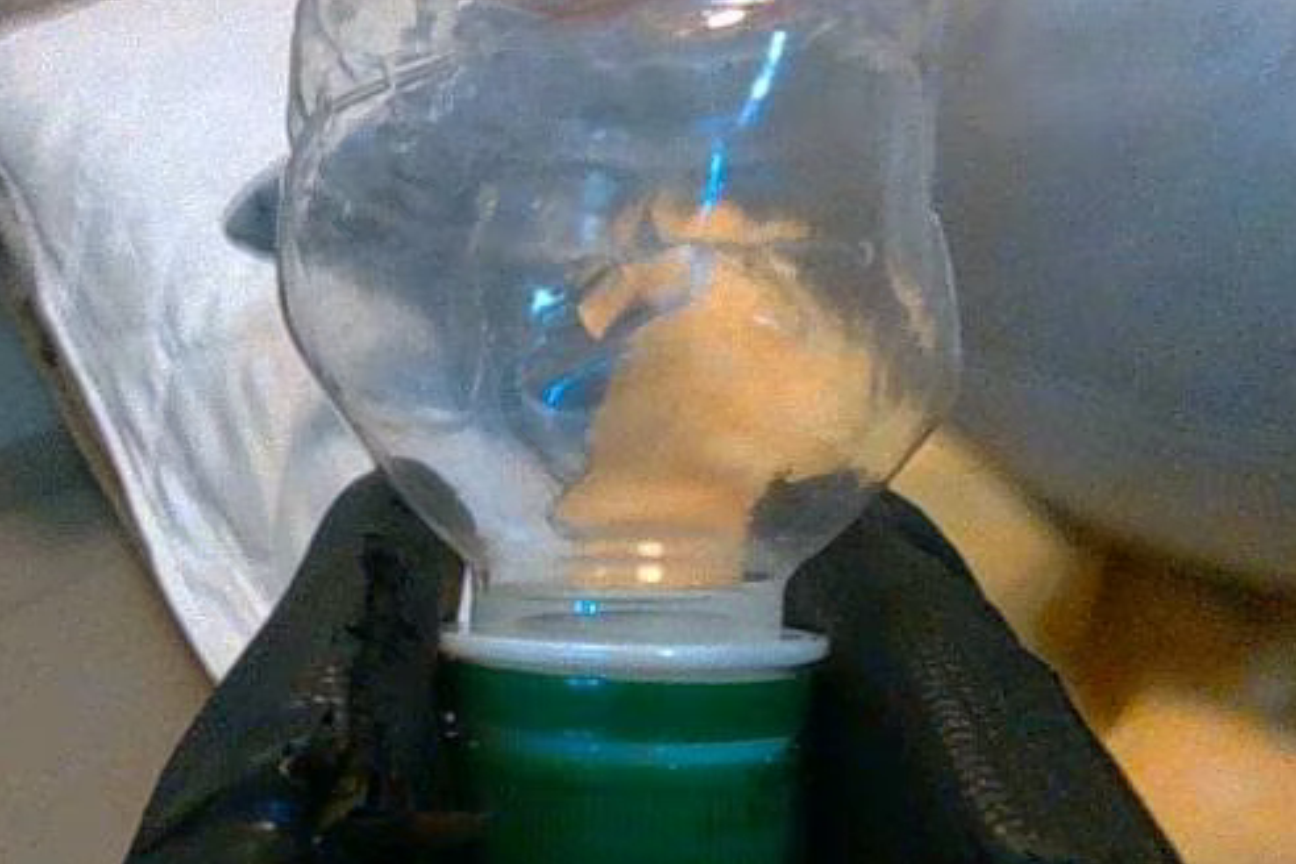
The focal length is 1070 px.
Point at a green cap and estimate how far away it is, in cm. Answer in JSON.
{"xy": [636, 854], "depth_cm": 6.6}
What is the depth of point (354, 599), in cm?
7.2
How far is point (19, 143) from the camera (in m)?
0.750
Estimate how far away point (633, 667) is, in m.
0.066
